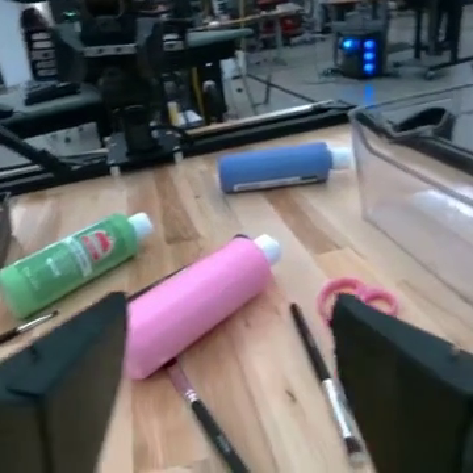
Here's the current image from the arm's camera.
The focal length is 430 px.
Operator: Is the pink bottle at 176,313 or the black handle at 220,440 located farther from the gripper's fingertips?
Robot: the pink bottle
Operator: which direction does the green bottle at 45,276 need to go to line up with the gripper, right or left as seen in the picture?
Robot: right
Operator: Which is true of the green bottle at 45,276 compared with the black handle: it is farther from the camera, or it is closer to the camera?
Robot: farther
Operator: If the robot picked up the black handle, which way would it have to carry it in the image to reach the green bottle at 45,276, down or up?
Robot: up
